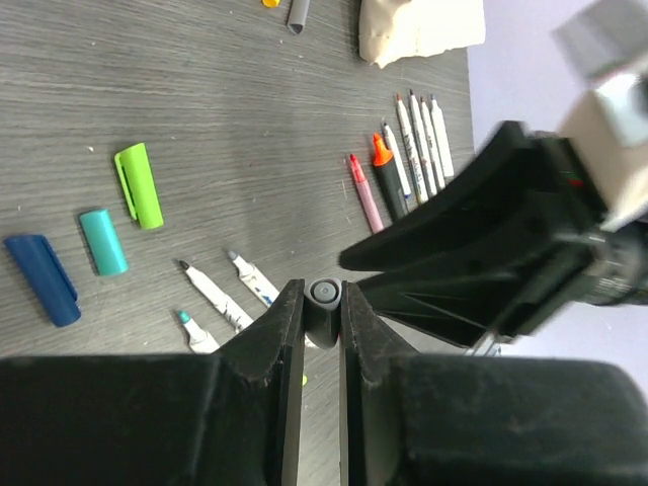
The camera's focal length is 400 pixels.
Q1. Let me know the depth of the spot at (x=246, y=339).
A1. The spot at (x=246, y=339) is at a depth of 89 mm.

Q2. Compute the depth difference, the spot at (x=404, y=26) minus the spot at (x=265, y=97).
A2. Along the optical axis, the spot at (x=404, y=26) is offset behind the spot at (x=265, y=97) by 69 mm.

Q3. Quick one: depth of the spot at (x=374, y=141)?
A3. From the viewpoint of this photo, the spot at (x=374, y=141) is 372 mm away.

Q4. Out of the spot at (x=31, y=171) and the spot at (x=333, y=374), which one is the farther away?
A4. In this photo, of the spot at (x=31, y=171) and the spot at (x=333, y=374), the more distant one is the spot at (x=333, y=374).

